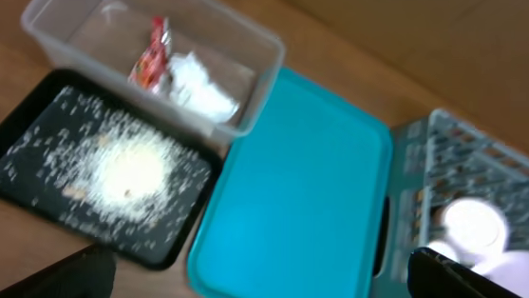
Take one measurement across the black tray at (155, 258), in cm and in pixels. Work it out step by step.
Physical span ≈ 27.9 cm
Opposite edges: (5, 118), (194, 220)
Span in pixels = sqrt((194 - 5)^2 + (220 - 118)^2) = 215 px
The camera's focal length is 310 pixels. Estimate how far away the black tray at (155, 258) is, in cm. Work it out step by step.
Depth = focal length * physical span / span in pixels = 310 * 27.9 / 215 = 40.2 cm
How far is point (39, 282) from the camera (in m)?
0.066
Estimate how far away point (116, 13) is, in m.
0.507
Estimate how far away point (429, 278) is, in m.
0.084
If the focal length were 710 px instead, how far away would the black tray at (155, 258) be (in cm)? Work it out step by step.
Depth = focal length * physical span / span in pixels = 710 * 27.9 / 215 = 92.1 cm
